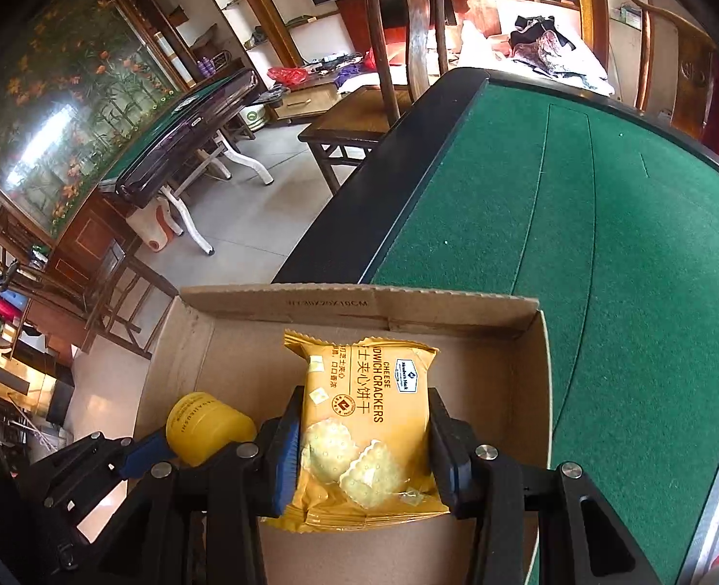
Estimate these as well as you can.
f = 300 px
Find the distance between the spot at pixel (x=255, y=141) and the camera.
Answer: Approximately 2206 mm.
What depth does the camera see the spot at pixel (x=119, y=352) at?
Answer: Roughly 1453 mm.
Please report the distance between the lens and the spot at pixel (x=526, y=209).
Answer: Roughly 182 mm from the viewpoint.
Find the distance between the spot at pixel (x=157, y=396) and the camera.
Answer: Somewhere near 141 mm.
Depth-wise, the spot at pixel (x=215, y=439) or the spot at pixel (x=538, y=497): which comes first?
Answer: The spot at pixel (x=538, y=497) is the nearer one.
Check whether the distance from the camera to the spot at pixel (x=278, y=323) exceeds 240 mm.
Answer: no
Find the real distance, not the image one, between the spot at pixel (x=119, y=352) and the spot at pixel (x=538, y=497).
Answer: I get 2164 mm.
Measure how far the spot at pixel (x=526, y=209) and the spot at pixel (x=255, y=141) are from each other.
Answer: Straight line: 2581 mm.
